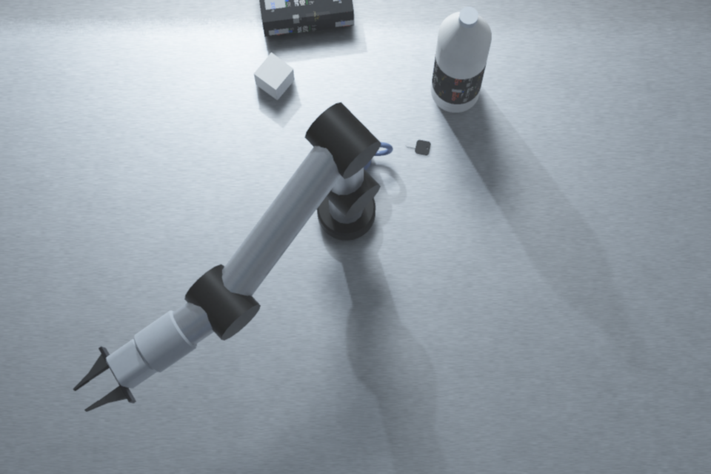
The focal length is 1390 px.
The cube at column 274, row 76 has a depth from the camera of 2.44 m.
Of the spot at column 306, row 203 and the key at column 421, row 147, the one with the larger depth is the key at column 421, row 147.
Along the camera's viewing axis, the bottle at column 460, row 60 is 2.25 m out.
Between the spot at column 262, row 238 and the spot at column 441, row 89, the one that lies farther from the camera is the spot at column 441, row 89.
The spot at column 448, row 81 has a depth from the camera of 2.35 m.
